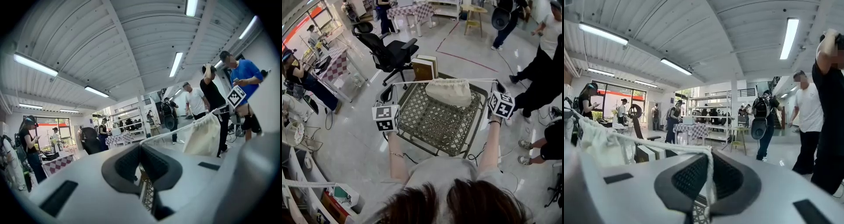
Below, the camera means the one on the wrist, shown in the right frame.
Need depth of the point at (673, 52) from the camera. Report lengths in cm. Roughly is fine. The z-distance from the camera to the point at (673, 52) is 222 cm.
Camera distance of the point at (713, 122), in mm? Relative to the camera, the point at (713, 122) sits at a depth of 4171 mm.
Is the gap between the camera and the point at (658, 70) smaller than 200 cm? No.
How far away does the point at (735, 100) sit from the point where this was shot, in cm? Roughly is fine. From the lens, the point at (735, 100) is about 344 cm away.
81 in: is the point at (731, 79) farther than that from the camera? Yes.
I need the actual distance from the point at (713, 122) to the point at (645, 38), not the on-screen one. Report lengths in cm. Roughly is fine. Measured in 3D, the distance from the point at (713, 122) to the point at (645, 38) is 397 cm.
